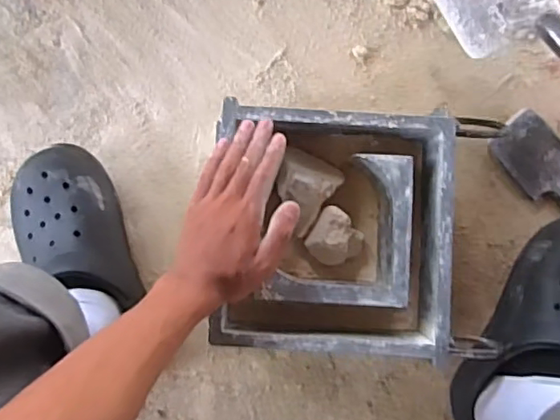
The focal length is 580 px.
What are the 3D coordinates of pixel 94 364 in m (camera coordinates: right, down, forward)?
(-0.119, 0.099, 0.378)

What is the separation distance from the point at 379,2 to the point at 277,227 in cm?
36.3

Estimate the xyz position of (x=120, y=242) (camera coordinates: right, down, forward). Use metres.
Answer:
(-0.179, 0.035, 0.657)

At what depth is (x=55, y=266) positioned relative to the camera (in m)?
0.592

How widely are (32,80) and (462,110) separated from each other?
1.744 feet

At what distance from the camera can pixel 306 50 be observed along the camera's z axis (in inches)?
27.74

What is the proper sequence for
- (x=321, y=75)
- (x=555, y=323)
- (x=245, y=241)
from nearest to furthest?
(x=245, y=241) < (x=555, y=323) < (x=321, y=75)

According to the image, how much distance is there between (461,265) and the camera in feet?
2.253

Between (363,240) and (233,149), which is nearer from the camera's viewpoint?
(233,149)

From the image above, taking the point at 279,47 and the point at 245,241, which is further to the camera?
the point at 279,47

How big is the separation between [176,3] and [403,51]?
289 mm

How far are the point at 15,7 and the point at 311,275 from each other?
1.628 ft

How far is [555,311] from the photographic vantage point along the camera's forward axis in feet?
1.999

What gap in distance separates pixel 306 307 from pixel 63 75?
16.21 inches

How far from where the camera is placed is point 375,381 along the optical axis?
68.8 centimetres

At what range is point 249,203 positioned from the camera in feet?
1.652

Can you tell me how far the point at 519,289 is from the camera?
0.644 metres

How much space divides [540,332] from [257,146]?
0.356m

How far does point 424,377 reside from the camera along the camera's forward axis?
692mm

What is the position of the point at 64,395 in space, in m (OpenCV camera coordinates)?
(-0.127, 0.109, 0.346)

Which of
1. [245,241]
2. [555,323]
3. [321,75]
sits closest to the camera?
[245,241]

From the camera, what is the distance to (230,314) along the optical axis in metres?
0.617

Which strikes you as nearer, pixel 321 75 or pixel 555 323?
pixel 555 323
